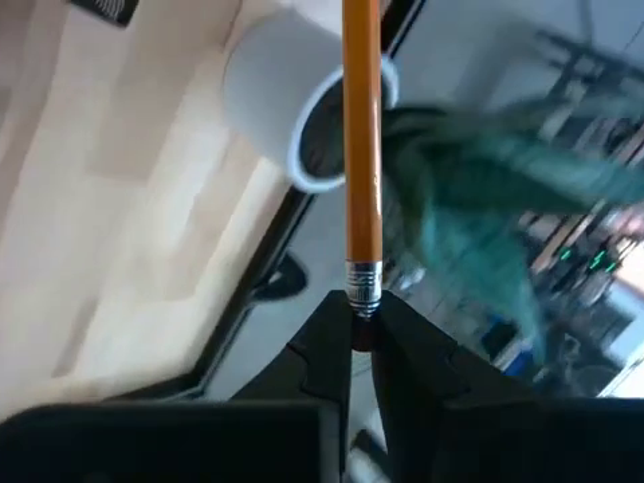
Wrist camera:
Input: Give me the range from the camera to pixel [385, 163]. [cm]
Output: ~22.6 centimetres
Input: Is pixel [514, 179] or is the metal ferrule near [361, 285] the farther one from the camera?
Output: pixel [514, 179]
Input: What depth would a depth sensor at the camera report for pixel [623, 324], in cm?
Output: ~302.5 centimetres
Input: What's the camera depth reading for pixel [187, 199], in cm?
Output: ~32.1 centimetres
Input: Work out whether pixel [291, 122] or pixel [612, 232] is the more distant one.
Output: pixel [612, 232]
